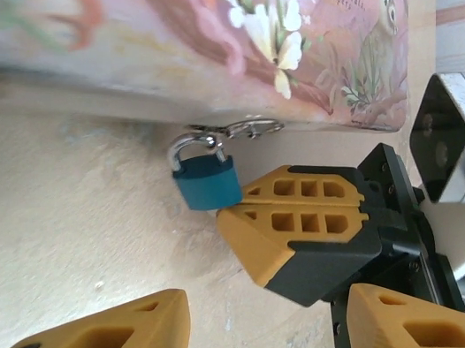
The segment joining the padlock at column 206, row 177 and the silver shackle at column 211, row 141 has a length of 0.015 m.
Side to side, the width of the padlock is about 0.024 m.
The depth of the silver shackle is 0.128 m.
